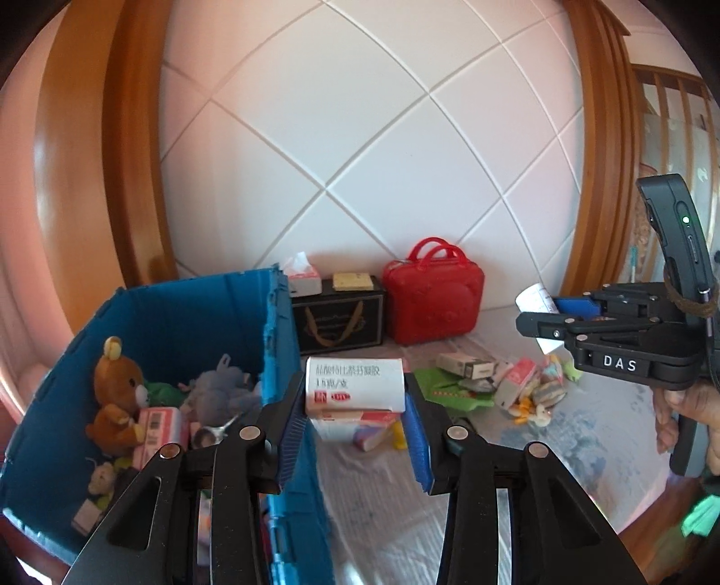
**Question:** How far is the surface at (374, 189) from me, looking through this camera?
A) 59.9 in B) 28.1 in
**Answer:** B)

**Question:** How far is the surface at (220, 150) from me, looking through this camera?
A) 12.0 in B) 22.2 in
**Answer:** B)

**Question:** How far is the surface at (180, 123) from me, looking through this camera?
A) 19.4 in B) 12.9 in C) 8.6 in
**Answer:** A)

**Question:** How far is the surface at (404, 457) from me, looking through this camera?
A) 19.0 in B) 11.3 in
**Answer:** A)

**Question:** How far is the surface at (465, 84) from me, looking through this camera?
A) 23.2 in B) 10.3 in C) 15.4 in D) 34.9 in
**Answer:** A)

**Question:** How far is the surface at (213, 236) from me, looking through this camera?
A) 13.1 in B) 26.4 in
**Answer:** B)

